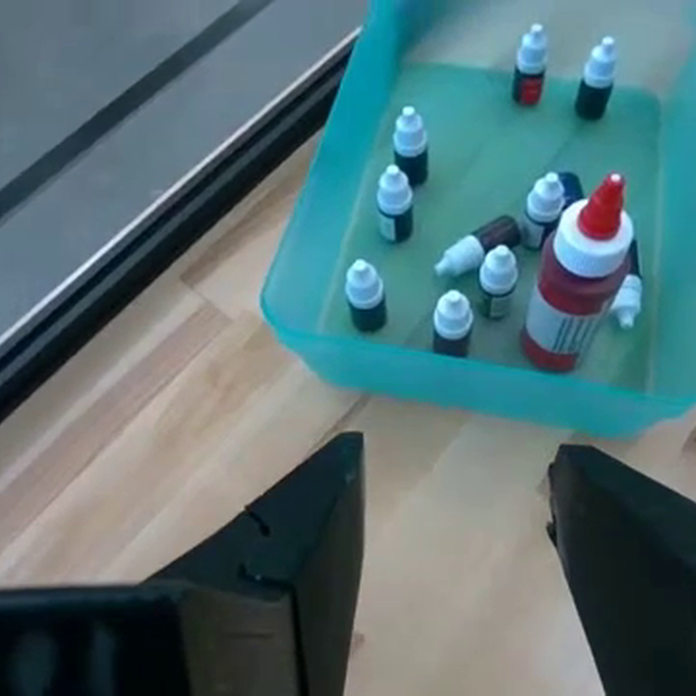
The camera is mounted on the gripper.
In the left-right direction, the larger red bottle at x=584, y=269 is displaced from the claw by six centimetres right.
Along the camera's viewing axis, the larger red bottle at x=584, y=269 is twenty-four centimetres out.
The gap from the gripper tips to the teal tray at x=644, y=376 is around twenty-three centimetres.
